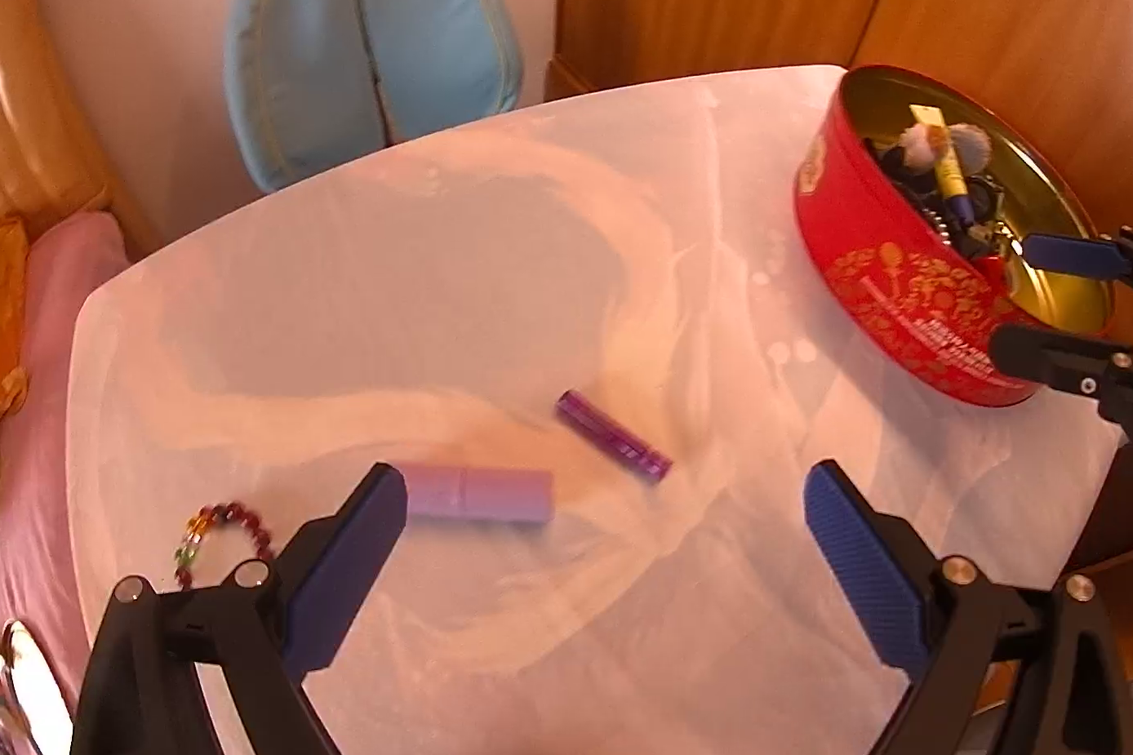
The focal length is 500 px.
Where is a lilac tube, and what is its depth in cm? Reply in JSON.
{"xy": [578, 412], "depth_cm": 22.5}
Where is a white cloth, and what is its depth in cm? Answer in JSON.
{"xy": [650, 673], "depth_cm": 17.1}
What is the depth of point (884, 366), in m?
0.26
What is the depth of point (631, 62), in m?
0.86
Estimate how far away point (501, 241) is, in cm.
28.4
